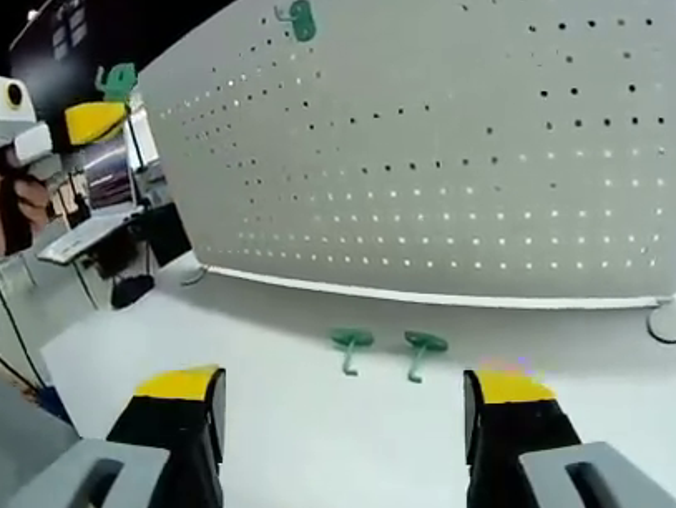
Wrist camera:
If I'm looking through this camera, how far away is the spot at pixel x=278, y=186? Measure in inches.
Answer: The camera sees the spot at pixel x=278, y=186 at a depth of 16.5 in.
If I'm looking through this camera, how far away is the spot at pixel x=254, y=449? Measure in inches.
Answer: The camera sees the spot at pixel x=254, y=449 at a depth of 10.1 in.
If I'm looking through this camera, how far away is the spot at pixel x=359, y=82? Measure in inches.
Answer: The camera sees the spot at pixel x=359, y=82 at a depth of 11.8 in.
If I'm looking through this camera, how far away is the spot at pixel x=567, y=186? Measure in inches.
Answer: The camera sees the spot at pixel x=567, y=186 at a depth of 9.7 in.
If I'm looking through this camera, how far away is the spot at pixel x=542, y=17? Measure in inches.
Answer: The camera sees the spot at pixel x=542, y=17 at a depth of 7.4 in.
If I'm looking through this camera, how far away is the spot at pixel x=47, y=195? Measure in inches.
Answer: The camera sees the spot at pixel x=47, y=195 at a depth of 8.9 in.
